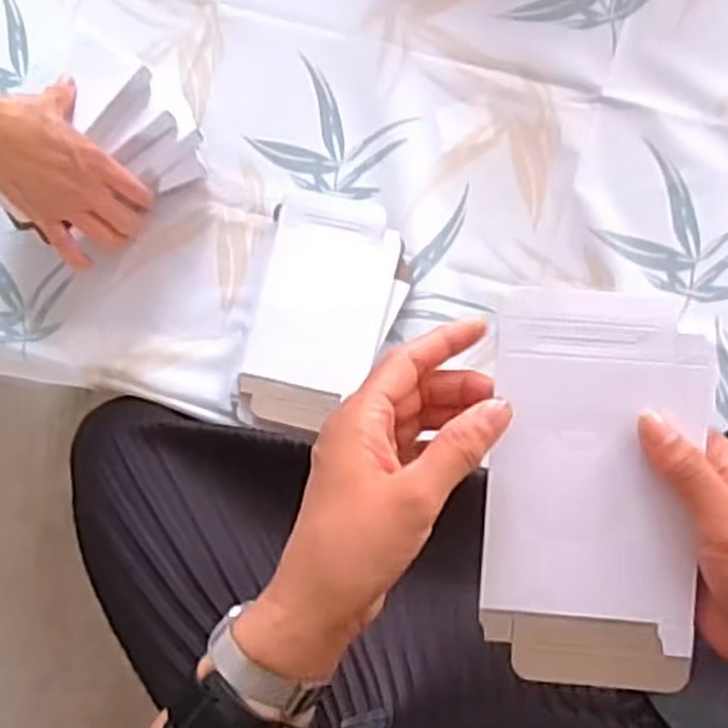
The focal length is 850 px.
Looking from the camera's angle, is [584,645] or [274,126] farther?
[274,126]

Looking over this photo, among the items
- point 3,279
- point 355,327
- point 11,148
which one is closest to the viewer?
point 11,148

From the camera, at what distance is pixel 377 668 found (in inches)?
23.39

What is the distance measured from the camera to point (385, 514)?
35.8 cm

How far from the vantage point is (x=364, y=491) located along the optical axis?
1.185 ft

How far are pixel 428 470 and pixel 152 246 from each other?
0.452m

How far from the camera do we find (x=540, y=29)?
73.9 centimetres

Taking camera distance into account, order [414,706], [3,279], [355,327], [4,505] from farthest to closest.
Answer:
[4,505] > [3,279] > [355,327] > [414,706]

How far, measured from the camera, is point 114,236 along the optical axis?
70.3cm

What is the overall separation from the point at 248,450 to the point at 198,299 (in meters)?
0.140

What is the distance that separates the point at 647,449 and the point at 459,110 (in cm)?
42.3

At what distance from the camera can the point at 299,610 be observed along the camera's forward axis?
0.354 metres

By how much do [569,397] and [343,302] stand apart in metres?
0.312

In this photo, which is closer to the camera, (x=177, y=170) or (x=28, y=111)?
(x=28, y=111)

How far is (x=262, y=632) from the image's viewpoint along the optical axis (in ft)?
1.173

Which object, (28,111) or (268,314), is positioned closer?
(28,111)

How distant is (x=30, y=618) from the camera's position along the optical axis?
3.884ft

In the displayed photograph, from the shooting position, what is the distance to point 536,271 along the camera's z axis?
689mm

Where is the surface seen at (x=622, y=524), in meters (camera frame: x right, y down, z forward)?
(0.125, 0.078, 0.403)

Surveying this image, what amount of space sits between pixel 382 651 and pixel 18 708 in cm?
81.1

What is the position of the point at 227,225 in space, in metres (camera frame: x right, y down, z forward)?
(-0.115, -0.115, 0.734)

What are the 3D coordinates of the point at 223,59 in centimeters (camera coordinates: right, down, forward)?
(-12.2, -26.3, 76.9)

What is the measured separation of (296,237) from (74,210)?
0.562 feet
